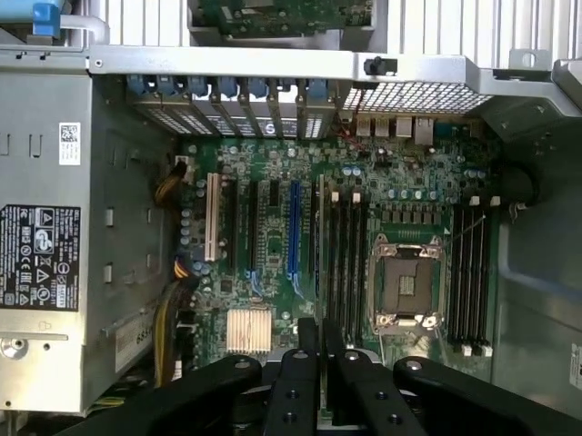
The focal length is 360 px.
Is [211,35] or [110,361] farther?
[211,35]

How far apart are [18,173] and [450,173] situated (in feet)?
1.168

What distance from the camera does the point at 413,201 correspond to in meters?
0.358

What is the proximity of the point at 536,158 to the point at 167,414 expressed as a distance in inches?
13.62

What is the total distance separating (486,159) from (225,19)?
28.7cm

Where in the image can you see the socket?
(405, 282)

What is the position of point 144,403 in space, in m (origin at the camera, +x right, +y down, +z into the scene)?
(-0.033, 0.042, 0.081)

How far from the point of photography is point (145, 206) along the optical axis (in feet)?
0.986

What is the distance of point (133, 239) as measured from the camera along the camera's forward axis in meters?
0.280

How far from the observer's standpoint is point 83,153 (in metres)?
0.216

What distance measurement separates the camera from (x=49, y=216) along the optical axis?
0.217 m

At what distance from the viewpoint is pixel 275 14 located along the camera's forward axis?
326 mm

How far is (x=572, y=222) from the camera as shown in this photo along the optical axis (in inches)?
10.73

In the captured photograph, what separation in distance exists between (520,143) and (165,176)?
1.051 ft

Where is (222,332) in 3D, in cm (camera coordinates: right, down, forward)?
(-6.9, 11.3, 36.3)

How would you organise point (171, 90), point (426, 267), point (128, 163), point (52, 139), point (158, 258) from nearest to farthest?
point (52, 139)
point (171, 90)
point (128, 163)
point (158, 258)
point (426, 267)

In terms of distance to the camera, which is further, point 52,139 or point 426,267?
point 426,267

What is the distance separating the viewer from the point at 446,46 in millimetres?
379
